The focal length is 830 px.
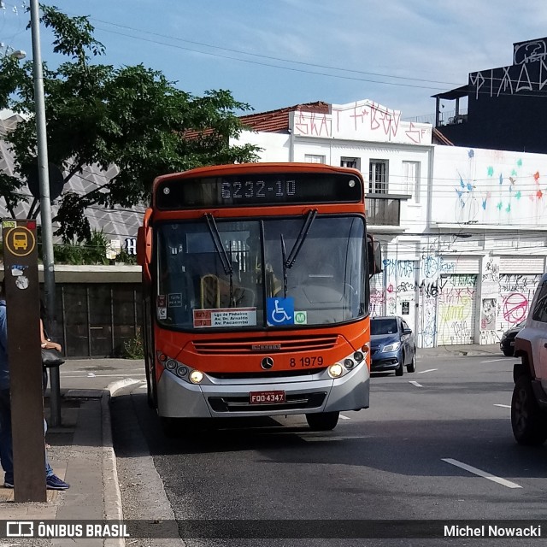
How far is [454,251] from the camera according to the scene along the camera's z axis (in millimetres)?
37094

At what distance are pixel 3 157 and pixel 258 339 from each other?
97.6ft

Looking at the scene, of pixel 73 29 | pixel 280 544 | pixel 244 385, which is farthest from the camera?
pixel 73 29

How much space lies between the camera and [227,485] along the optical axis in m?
7.95

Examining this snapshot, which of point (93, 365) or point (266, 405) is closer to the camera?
point (266, 405)

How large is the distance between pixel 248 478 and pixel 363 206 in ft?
12.4

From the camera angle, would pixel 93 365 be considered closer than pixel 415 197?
Yes

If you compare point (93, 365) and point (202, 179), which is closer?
point (202, 179)

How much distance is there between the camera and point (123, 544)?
19.0ft

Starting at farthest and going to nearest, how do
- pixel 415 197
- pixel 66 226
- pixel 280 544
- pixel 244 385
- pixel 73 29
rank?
pixel 415 197 > pixel 66 226 > pixel 73 29 > pixel 244 385 > pixel 280 544

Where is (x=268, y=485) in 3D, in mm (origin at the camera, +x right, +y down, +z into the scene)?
(-44, 2006, 7801)

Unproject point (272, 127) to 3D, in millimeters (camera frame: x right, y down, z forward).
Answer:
(-53, -6015, 34094)

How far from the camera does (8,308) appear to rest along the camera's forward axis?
21.7 ft

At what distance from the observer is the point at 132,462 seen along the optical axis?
9383 millimetres

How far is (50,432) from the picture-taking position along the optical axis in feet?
35.7

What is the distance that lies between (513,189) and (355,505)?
3367 centimetres

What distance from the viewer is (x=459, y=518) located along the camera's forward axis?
21.3 ft

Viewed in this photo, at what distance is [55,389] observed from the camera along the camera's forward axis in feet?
36.8

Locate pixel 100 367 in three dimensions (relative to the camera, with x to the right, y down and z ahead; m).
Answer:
(-5.15, 2.81, 24.58)

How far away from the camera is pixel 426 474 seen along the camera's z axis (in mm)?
8102

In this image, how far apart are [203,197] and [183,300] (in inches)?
50.3

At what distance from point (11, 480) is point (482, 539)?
3997 millimetres

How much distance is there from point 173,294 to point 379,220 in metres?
25.8
